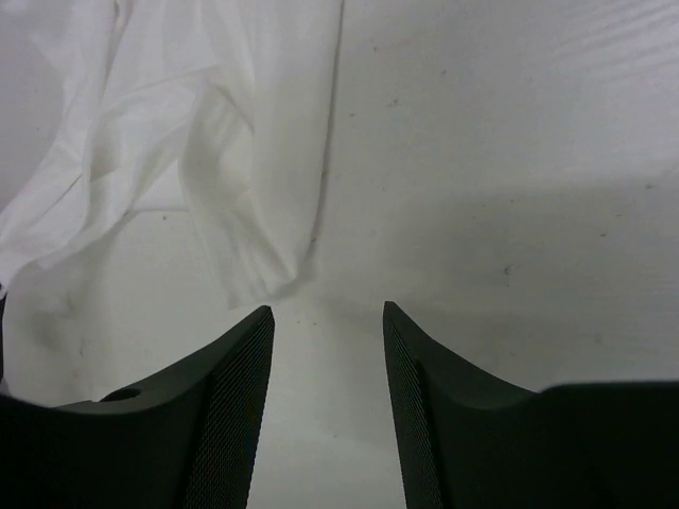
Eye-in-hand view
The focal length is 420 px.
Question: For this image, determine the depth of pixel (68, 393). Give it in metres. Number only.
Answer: 0.418

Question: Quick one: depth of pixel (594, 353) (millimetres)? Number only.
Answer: 130

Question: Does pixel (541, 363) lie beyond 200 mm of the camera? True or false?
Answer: false

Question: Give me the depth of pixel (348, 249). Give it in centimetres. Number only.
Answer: 17.5

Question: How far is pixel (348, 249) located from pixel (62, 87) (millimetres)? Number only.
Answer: 246

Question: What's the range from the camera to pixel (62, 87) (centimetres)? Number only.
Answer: 27.9

